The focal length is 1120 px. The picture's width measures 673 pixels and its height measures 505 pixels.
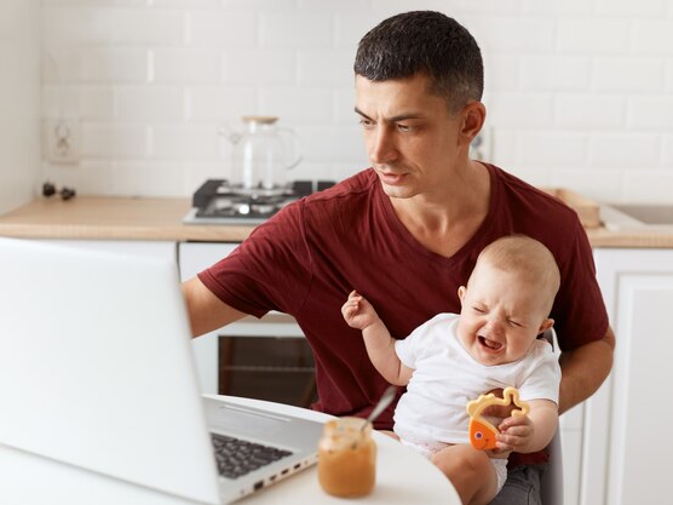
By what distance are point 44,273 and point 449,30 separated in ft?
2.82

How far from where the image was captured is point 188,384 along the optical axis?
123 cm

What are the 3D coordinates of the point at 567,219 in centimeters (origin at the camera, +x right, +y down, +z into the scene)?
(41, -6, 199)

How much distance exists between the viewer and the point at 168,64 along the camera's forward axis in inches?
134

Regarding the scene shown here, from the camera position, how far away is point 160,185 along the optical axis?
11.4ft

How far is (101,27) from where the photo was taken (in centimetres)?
338

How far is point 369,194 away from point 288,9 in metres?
1.47

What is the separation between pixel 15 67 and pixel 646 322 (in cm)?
187

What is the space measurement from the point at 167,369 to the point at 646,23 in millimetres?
2556

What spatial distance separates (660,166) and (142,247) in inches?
64.0

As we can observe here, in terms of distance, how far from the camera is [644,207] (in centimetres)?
345

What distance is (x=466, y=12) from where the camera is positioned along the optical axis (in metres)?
3.35

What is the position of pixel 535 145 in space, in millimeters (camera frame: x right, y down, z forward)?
(612, -327, 3439)

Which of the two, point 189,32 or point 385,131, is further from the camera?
point 189,32

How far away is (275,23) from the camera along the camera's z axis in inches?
133

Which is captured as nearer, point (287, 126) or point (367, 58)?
point (367, 58)

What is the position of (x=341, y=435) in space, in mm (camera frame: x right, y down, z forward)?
(7, 218, 1339)

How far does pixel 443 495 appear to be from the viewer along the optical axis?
1366mm

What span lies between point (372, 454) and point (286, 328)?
1.62 meters

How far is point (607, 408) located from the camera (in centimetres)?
292

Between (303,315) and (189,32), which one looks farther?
(189,32)
